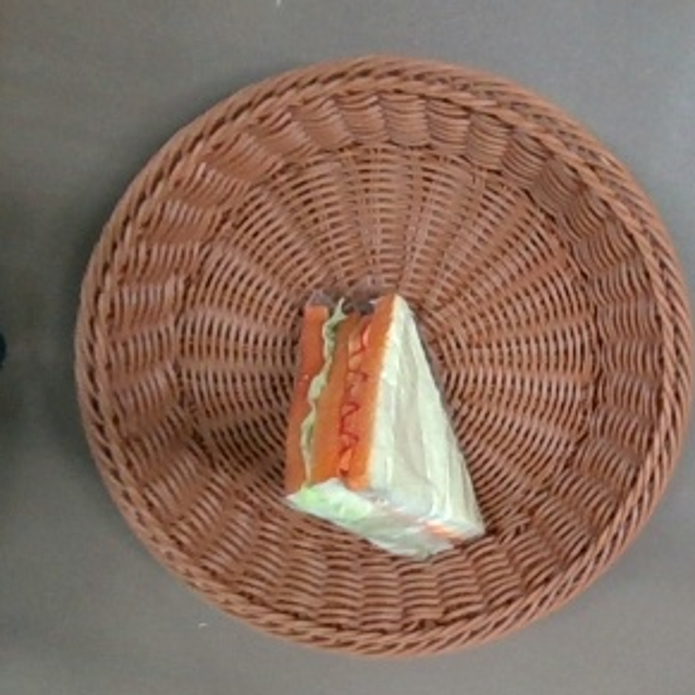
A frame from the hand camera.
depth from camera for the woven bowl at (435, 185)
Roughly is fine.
451 mm
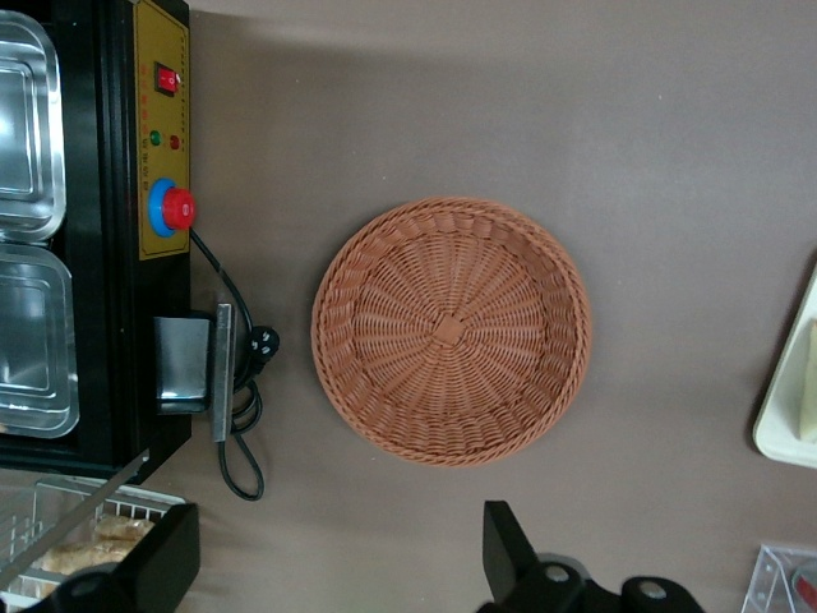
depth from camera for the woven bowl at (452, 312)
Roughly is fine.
548 mm
